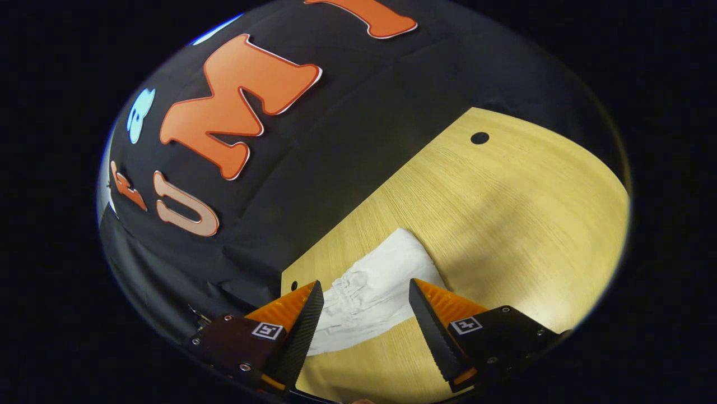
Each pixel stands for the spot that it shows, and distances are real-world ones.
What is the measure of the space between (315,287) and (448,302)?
0.337ft

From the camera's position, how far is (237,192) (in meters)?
0.400

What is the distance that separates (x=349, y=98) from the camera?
322mm

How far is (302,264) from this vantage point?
646mm

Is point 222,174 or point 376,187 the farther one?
point 376,187

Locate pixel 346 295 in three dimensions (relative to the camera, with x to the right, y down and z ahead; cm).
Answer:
(-3.0, 22.3, 35.2)

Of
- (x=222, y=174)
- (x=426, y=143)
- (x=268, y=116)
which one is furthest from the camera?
(x=426, y=143)

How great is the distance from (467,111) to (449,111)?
8.5 cm

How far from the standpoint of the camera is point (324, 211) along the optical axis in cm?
54.4

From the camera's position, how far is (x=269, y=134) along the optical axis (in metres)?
0.326

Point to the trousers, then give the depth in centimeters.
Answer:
(380, 280), 33.2 centimeters

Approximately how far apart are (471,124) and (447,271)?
1.437ft

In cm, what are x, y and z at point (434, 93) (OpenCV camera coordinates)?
(19.8, -33.6, 35.1)

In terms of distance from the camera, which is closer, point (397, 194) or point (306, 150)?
point (306, 150)

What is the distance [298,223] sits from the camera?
54.7 cm

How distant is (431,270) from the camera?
258 mm

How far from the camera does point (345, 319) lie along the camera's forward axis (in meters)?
0.320

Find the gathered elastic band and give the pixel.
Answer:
(344, 289)

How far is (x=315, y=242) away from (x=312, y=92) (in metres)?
0.548
